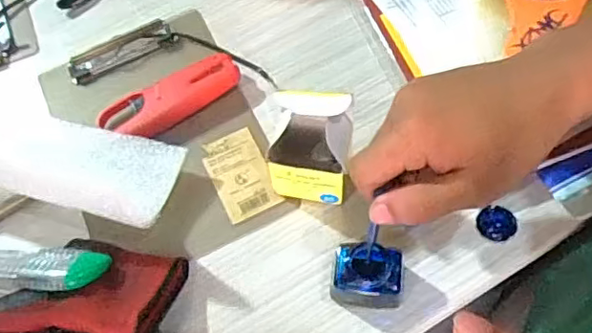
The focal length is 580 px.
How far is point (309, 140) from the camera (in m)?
0.387
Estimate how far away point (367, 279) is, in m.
0.376
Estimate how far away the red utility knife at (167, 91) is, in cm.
48.4
